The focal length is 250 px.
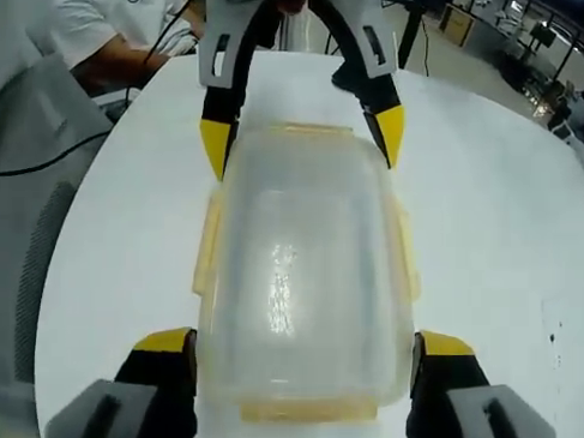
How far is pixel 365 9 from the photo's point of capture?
10.6cm

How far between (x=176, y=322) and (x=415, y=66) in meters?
2.574

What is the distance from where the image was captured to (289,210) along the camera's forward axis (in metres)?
0.193

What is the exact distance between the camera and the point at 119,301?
0.172 m

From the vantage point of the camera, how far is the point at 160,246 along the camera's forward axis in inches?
7.89

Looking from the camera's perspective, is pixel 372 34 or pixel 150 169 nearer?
pixel 372 34

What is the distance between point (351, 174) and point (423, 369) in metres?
0.158

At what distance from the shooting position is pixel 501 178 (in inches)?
10.89

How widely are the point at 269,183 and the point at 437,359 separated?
0.166 m

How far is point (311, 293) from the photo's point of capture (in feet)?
0.542

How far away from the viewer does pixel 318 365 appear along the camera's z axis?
0.138 m

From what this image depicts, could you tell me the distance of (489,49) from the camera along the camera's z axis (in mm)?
2554

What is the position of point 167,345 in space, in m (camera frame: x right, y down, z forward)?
(-0.051, 0.051, 0.084)

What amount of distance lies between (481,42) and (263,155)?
4974 millimetres

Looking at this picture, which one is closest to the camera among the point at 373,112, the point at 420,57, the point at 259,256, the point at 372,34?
the point at 372,34

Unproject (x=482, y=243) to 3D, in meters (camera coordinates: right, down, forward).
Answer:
(0.210, 0.029, 0.221)

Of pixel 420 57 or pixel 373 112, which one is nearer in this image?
pixel 373 112
